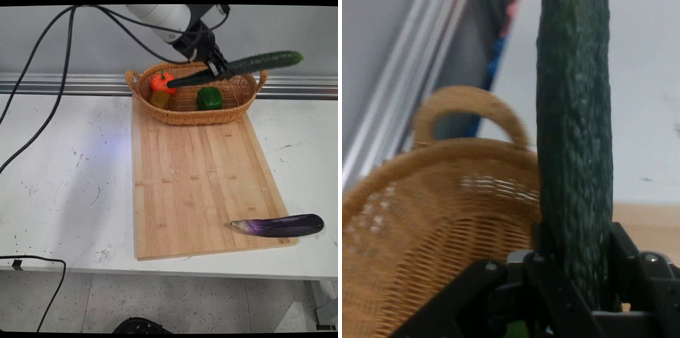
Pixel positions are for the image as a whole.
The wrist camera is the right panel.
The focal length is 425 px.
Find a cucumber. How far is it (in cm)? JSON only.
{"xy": [574, 141], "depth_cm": 14.5}
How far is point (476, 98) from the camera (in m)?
0.344
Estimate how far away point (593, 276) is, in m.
0.147
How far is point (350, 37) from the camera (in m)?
0.493
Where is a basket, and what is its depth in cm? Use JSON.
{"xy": [414, 232], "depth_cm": 38.0}
